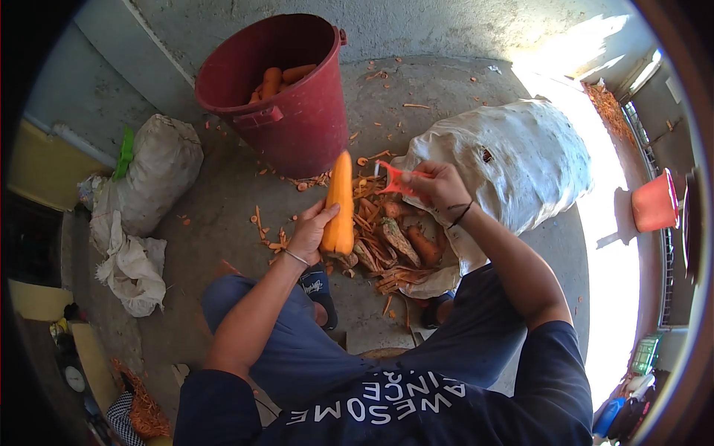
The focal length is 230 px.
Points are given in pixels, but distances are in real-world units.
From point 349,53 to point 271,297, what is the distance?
1.18 metres

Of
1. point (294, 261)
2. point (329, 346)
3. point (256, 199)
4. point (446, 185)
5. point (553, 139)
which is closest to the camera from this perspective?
point (446, 185)

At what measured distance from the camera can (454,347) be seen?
13.51 inches

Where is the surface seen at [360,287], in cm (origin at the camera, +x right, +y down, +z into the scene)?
(2.3, 22.2, 81.3)

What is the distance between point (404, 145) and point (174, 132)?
946 millimetres

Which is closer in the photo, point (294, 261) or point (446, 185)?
point (446, 185)

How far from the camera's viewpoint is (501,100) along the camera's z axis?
0.91 m

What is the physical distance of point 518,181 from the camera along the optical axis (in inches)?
21.00

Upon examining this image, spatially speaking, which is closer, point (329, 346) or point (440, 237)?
point (329, 346)

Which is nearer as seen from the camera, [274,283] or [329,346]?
[274,283]

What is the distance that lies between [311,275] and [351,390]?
543mm

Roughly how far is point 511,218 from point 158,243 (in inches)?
58.74

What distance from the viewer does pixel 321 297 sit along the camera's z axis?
75.8 centimetres

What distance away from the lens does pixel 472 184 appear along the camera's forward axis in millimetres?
610

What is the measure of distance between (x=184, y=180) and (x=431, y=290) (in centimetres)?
109.9

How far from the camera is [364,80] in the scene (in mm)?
985

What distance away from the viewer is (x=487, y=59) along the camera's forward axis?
0.97 meters

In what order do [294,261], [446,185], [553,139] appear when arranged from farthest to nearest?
[553,139], [294,261], [446,185]

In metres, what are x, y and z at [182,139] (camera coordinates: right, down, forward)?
(-0.719, -0.366, 0.706)

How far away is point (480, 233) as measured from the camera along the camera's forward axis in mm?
333

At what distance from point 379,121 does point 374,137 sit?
92 mm

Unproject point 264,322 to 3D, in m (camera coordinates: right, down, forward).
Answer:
(-0.150, 0.161, 0.339)

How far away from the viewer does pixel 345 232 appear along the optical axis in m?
0.42
